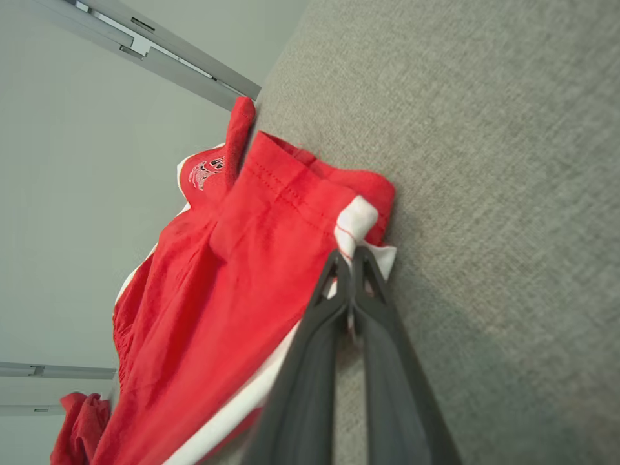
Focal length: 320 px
range to the spot at x=325, y=334 ... 7.1 cm
true distance the spot at x=576, y=258 to the spot at x=48, y=41 ... 70.1 cm
line length the spot at x=605, y=222 to the spot at x=338, y=23 ... 18.6 cm
